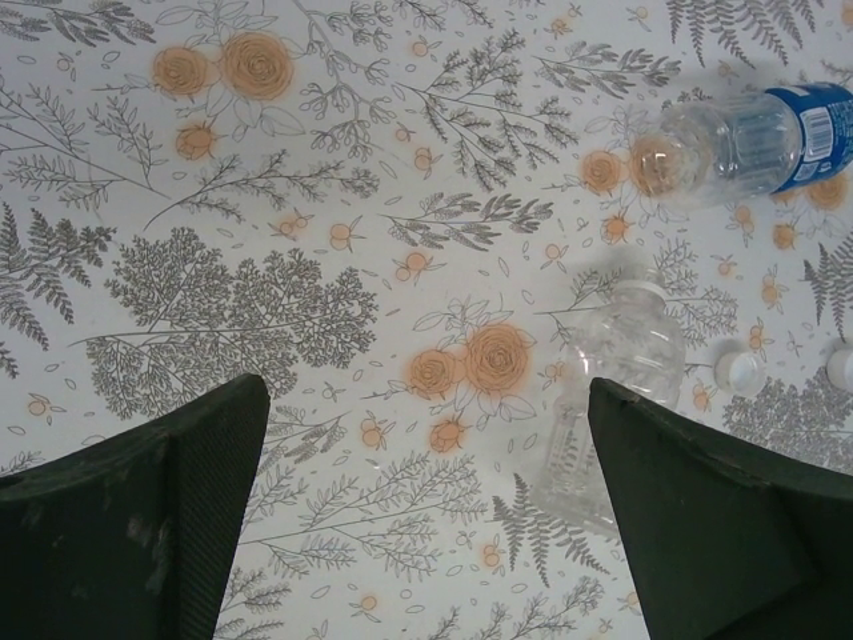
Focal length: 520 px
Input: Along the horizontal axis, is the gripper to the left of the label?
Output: yep
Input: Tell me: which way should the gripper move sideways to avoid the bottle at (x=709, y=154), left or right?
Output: left
